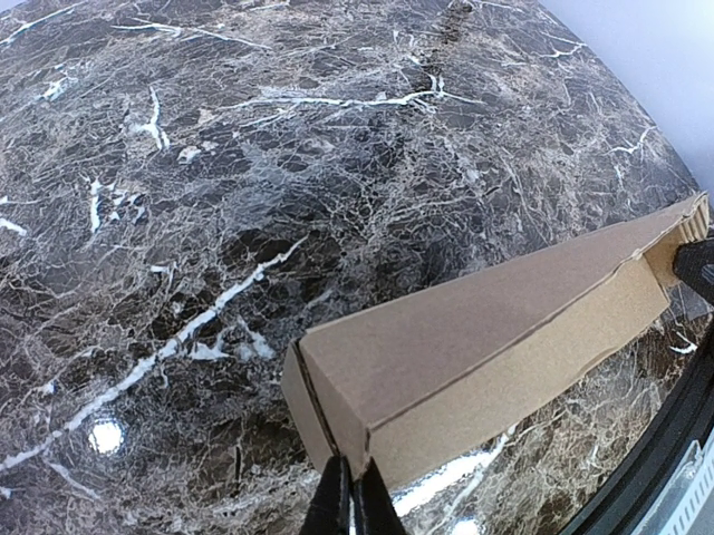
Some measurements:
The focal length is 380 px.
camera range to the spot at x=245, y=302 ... 20.0 cm
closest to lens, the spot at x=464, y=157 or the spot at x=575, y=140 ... the spot at x=464, y=157
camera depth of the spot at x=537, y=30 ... 42.7 cm
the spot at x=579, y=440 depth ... 20.4 cm
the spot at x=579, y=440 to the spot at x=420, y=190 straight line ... 20.4 cm
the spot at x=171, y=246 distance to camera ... 20.3 cm
